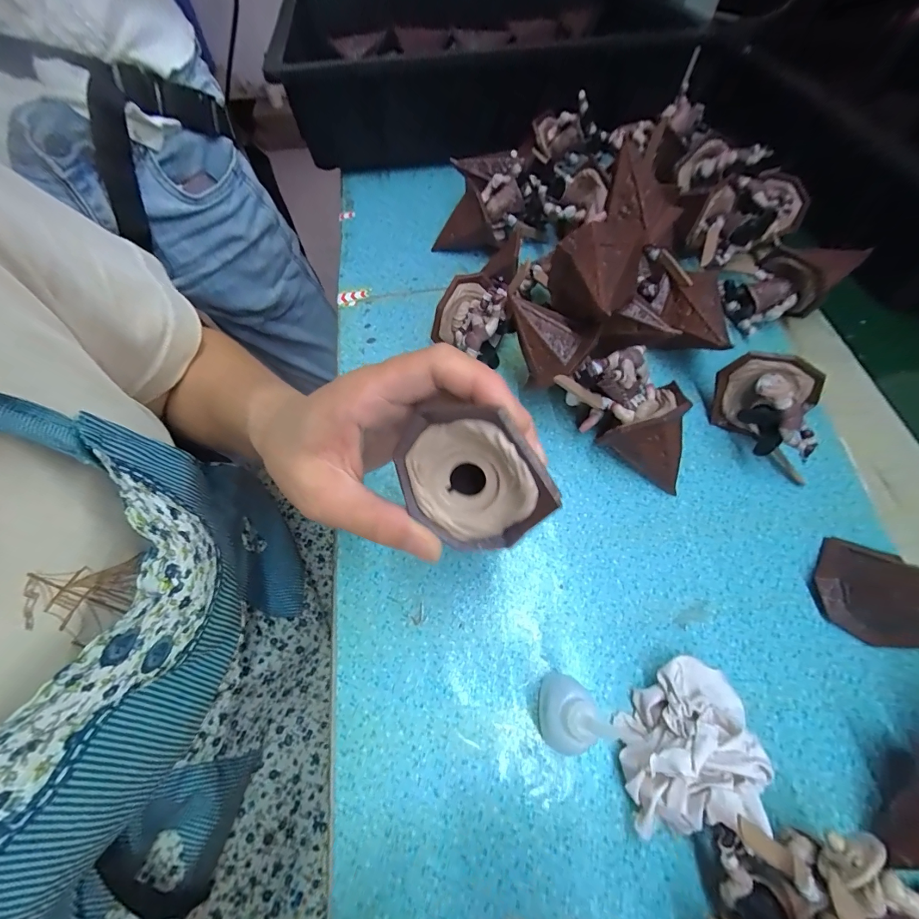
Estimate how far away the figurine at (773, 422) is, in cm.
28.2
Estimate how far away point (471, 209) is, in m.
0.36
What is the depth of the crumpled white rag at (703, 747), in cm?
20.1
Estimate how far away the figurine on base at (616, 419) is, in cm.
27.9
